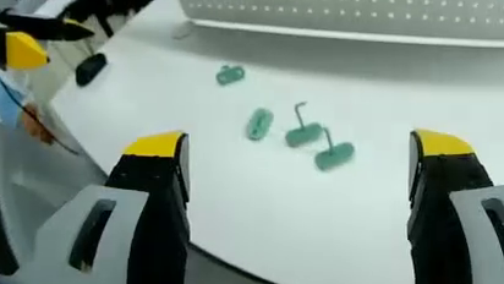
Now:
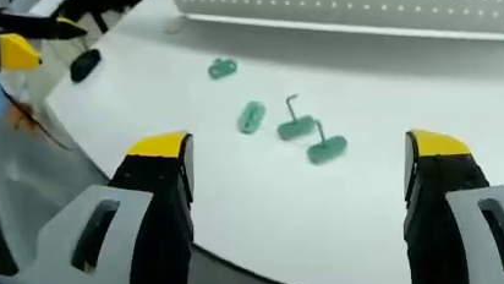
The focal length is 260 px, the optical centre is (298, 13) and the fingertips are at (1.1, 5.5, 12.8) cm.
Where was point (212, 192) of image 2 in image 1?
[217, 198]
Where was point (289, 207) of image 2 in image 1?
[296, 213]
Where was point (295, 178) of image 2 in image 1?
[302, 184]
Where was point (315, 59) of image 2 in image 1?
[322, 66]
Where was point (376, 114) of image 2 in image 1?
[382, 120]
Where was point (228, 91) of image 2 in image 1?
[235, 97]
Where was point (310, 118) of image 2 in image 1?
[318, 125]
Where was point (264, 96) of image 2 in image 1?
[272, 103]
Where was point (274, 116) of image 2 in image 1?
[282, 123]
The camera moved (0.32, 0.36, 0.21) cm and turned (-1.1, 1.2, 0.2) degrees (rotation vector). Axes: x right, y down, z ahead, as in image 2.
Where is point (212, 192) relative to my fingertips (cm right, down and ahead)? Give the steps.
In image 1: (217, 198)
Lens distortion: too large to triangulate
Depth by eye ≈ 22.3 cm
Right of the camera ≈ -9.4 cm
Down from the camera ≈ 19.5 cm
Offset = (right, down, depth) - fingertips = (-9.4, 19.5, 22.3) - (1.1, 5.5, 12.8) = (-10.5, 14.0, 9.5) cm
Between the fingers? no
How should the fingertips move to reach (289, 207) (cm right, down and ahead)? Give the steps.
In image 1: (296, 213)
Lens distortion: too large to triangulate
Depth by eye ≈ 20.5 cm
Right of the camera ≈ -0.9 cm
Down from the camera ≈ 19.2 cm
Offset = (right, down, depth) - fingertips = (-0.9, 19.2, 20.5) - (1.1, 5.5, 12.8) = (-2.0, 13.7, 7.7) cm
Between the fingers? no
